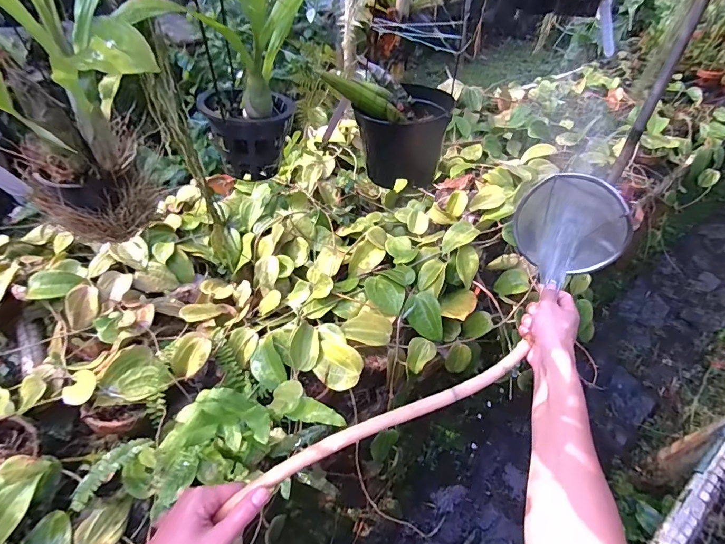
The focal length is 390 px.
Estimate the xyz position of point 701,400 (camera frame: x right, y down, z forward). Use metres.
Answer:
(1.332, 0.504, 1.451)

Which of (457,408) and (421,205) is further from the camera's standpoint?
(457,408)

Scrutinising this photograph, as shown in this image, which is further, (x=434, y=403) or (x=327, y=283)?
(x=327, y=283)

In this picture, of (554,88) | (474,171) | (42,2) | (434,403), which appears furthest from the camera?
(554,88)

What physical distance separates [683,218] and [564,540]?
2.392 meters

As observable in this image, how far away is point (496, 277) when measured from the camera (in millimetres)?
1109

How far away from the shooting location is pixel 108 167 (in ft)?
1.191

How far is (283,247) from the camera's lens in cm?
111.5

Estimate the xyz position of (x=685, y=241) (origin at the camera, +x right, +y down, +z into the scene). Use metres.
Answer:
(1.722, -0.164, 1.944)

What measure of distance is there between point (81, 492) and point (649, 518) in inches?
51.38

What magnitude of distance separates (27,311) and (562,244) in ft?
4.276

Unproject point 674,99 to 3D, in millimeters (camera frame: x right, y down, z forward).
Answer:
(1470, -813, 1704)

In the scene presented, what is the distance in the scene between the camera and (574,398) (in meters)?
0.452

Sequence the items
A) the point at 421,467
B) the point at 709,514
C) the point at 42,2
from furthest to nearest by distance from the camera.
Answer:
the point at 421,467 → the point at 709,514 → the point at 42,2

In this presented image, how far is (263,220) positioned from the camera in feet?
3.868

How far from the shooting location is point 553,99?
5.803 feet

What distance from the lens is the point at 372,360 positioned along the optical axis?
90.7 cm

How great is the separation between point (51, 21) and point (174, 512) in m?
0.446

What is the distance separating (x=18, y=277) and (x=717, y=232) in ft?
9.623

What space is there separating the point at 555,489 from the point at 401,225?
0.930 meters

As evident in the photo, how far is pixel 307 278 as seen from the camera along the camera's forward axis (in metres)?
1.069

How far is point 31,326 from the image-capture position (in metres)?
1.086

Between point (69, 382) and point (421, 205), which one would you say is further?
point (421, 205)
